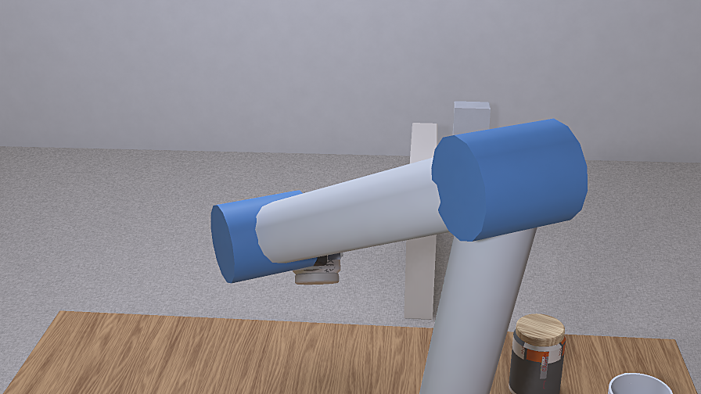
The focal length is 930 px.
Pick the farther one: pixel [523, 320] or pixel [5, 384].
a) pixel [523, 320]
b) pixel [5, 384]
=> b
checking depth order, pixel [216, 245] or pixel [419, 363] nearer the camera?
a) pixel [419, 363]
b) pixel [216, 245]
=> b
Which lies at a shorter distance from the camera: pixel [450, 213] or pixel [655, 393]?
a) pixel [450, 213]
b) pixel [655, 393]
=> a
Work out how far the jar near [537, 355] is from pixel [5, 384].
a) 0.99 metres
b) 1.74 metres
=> b
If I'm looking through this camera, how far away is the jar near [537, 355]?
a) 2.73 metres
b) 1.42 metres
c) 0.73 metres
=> b
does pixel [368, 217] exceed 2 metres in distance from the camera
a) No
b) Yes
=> a
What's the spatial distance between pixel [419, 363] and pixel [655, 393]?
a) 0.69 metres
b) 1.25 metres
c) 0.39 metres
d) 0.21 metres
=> c
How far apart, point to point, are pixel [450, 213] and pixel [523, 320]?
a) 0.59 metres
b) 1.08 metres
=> a
